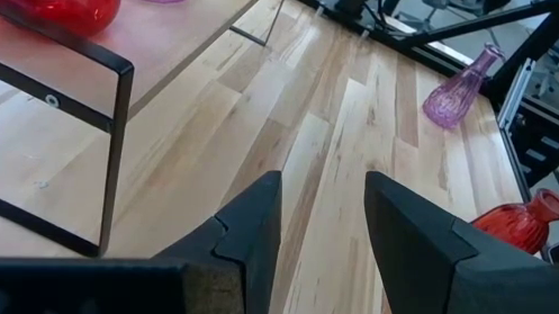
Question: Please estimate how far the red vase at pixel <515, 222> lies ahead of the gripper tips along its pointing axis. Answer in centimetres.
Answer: about 23.6 cm

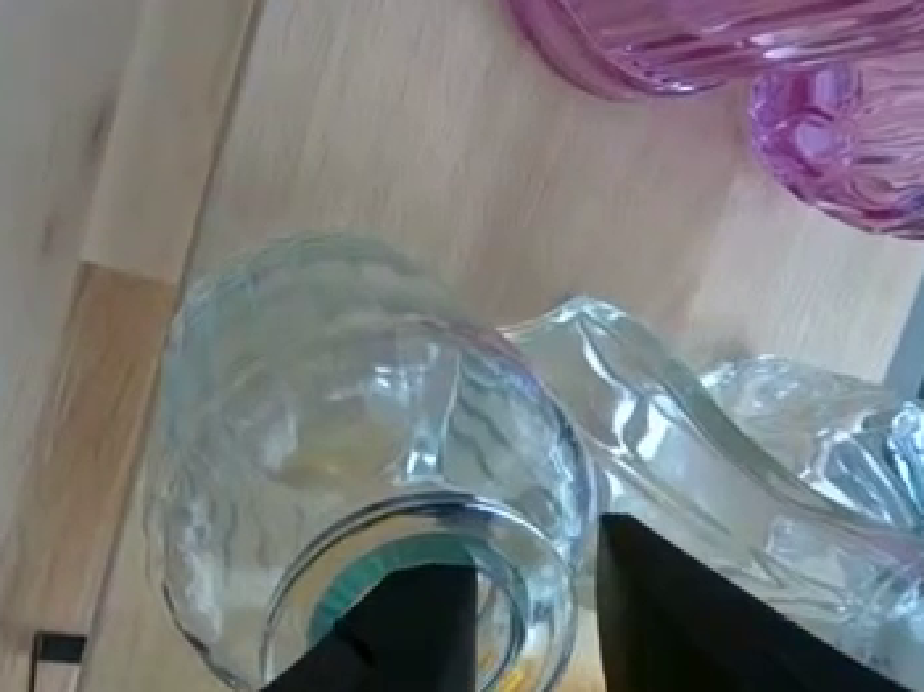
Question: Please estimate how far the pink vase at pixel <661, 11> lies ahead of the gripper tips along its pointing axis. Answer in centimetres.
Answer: about 6.8 cm

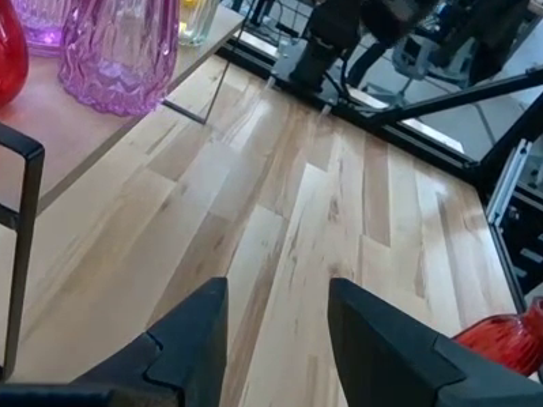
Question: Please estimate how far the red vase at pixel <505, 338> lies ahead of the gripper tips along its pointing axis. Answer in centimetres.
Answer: about 24.1 cm

